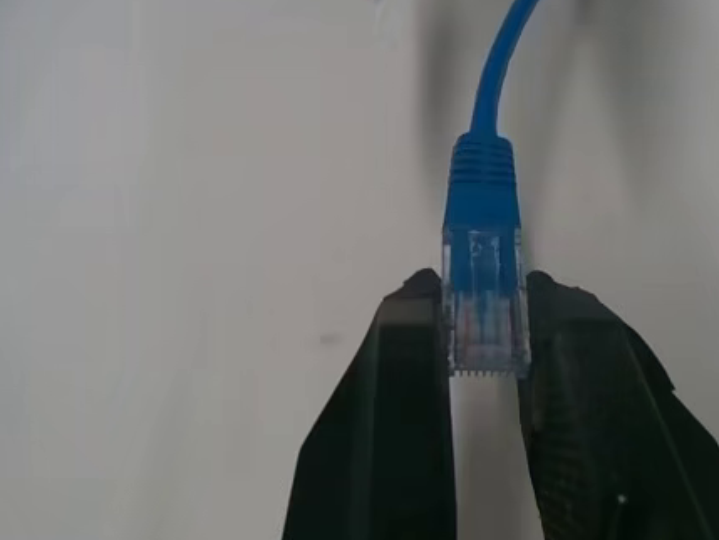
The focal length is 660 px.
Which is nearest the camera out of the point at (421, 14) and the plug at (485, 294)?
The plug at (485, 294).
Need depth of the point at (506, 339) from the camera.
8 centimetres.
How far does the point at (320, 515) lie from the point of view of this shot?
6 centimetres.
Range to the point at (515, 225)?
9 centimetres.
